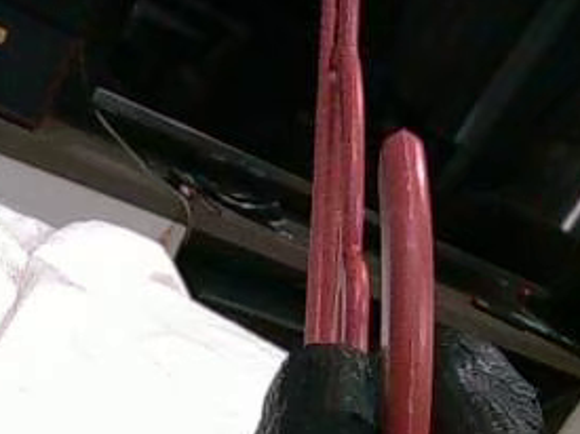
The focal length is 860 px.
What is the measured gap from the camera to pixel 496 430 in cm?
7.0

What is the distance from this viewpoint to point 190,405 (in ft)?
1.39

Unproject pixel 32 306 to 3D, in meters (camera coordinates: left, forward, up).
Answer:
(0.118, 0.387, -0.041)

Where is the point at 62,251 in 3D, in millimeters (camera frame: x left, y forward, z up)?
(148, 552, -23)

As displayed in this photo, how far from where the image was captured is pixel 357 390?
74 millimetres

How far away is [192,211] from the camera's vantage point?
1.36 metres

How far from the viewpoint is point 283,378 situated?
0.257ft

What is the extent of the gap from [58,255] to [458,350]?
0.49 metres

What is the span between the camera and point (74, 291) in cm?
43.0

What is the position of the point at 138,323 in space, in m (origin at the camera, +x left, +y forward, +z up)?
(0.091, 0.507, -0.065)

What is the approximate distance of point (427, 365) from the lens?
0.08 m

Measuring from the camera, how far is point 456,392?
7.5cm

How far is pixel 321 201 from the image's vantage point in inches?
4.73
